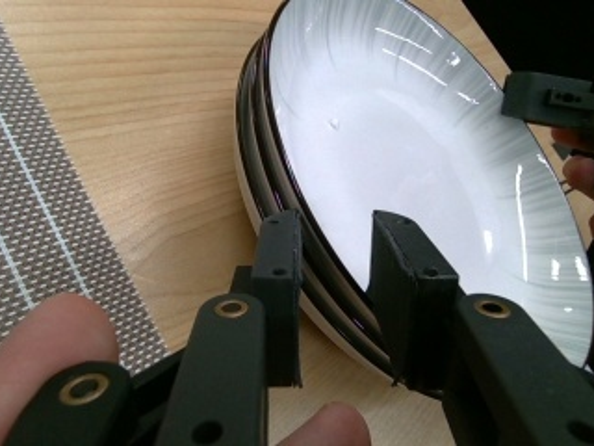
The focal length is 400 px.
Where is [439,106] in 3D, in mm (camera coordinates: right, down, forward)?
(77, -63, 217)

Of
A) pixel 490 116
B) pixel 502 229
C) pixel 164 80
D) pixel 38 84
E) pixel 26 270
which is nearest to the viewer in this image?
pixel 26 270

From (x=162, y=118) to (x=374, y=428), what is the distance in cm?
13.9

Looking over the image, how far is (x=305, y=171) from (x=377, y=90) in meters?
0.076

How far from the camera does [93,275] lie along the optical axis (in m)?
0.114

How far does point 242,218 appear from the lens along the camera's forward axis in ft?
0.503

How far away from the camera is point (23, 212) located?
0.365 feet

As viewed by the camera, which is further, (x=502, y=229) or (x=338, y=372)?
(x=502, y=229)

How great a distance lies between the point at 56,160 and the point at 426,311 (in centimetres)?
11.4

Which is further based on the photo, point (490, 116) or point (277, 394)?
point (490, 116)

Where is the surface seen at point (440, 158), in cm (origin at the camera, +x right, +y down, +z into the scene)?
(7.5, -3.4, 21.0)

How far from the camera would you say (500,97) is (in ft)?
0.710

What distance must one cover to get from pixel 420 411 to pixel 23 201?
0.159 metres

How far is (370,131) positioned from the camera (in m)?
0.187

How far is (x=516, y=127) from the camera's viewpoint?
0.216m

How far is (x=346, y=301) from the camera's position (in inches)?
3.88

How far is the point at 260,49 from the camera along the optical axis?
0.401 feet

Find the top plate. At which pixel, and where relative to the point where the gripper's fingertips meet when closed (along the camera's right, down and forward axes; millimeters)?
[427,140], offset (57, -50, 95)
